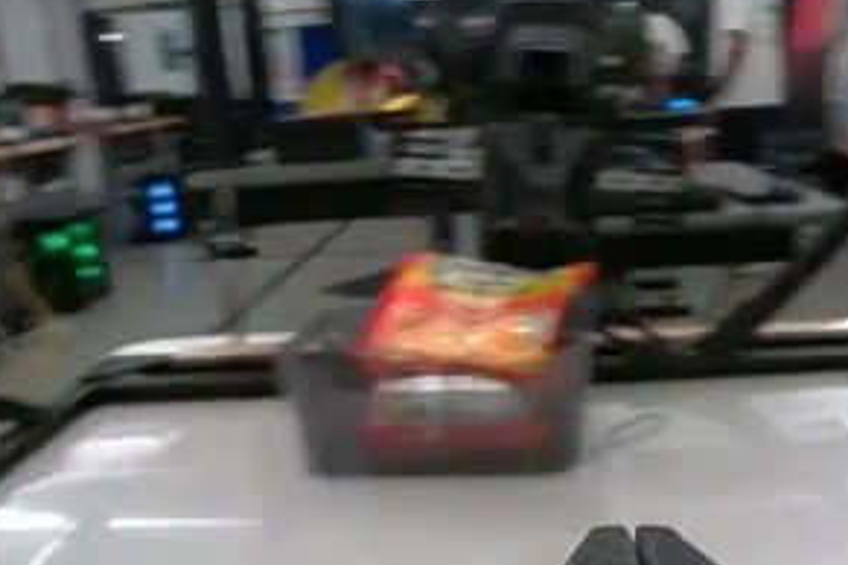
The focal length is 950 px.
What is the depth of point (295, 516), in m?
0.553
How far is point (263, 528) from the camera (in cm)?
53.8
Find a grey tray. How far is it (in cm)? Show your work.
Position in the image: (441, 429)
Edge pixels: (284, 391), (587, 391)
Size in the image = 587 − 284 = 303 px
Real size ≈ 19.1 cm
Distance from the camera = focal length × real size ÷ size in the image = 950 × 19.1 ÷ 303 = 59.9 cm
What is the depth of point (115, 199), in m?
5.281
